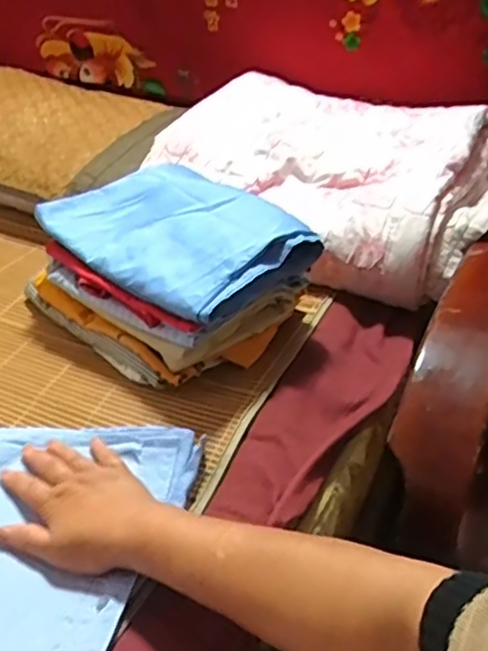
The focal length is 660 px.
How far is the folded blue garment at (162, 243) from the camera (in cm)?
72.7
